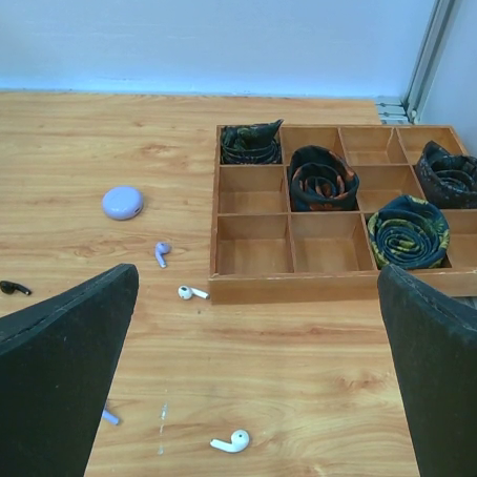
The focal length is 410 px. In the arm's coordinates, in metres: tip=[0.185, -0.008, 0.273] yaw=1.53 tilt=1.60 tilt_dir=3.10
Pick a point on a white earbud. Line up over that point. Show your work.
White earbud: at (239, 444)
Spot straight below the gripper: (252, 455)
Gap right in the picture ≈ -0.012 m
Gap up in the picture ≈ 0.007 m
Picture right, in the arm's axes = (cos(yaw), sin(yaw)) = (cos(1.53), sin(1.53)) = (0.041, 0.999)
Picture up, in the arm's axes = (-sin(yaw), cos(yaw)) = (-0.999, 0.041)
Move = gap right * picture right + gap up * picture up = -0.012 * (0.041, 0.999) + 0.007 * (-0.999, 0.041) = (-0.007, -0.012) m
Goal = tip + move = (0.185, -0.008) + (-0.007, -0.012) = (0.178, -0.020) m
Distance to move = sqrt((-0.007)^2 + (-0.012)^2) = 0.014 m
Lined up to begin with (within 0.02 m)? 0.014 < 0.02, so yes
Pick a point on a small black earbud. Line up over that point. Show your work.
Small black earbud: at (7, 287)
Spot straight below the gripper: (252, 455)
Gap right in the picture ≈ -0.270 m
Gap up in the picture ≈ 0.155 m
Picture right, in the arm's axes = (cos(yaw), sin(yaw)) = (cos(1.53), sin(1.53)) = (0.041, 0.999)
Picture up, in the arm's axes = (-sin(yaw), cos(yaw)) = (-0.999, 0.041)
Move = gap right * picture right + gap up * picture up = -0.270 * (0.041, 0.999) + 0.155 * (-0.999, 0.041) = (-0.166, -0.263) m
Goal = tip + move = (0.185, -0.008) + (-0.166, -0.263) = (0.019, -0.271) m
Distance to move = sqrt((-0.166)^2 + (-0.263)^2) = 0.311 m
Lined up to begin with (within 0.02 m)? 0.311 >= 0.02, so no
